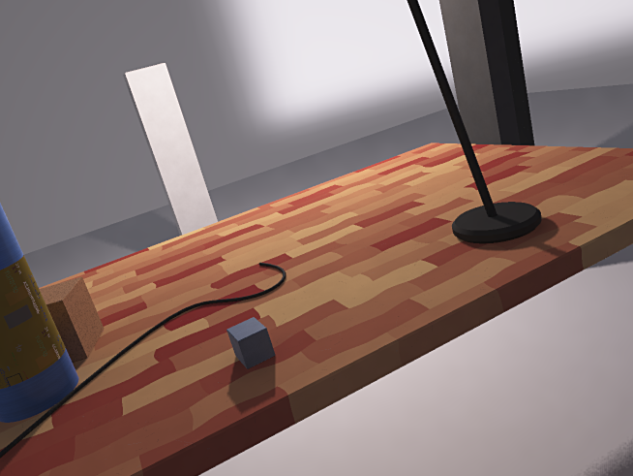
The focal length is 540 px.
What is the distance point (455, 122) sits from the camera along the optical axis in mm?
675

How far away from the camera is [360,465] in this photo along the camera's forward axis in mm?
1218

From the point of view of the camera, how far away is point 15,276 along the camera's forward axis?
54.2cm

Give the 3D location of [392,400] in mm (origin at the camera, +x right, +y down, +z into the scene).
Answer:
(198, 424, 1406)

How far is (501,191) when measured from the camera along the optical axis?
0.848 metres

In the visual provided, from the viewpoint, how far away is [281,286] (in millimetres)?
716

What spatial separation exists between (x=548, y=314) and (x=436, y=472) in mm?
681

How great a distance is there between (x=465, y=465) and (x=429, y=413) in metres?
0.193

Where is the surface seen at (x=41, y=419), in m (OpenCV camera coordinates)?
(-0.277, 0.182, 0.540)

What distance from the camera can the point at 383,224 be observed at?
2.783ft

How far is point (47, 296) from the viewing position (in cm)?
66.8

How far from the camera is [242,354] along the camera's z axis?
528 mm

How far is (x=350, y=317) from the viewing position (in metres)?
0.581

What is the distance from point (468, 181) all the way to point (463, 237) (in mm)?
289

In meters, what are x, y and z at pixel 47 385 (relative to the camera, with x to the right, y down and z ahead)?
(-0.283, 0.155, 0.564)
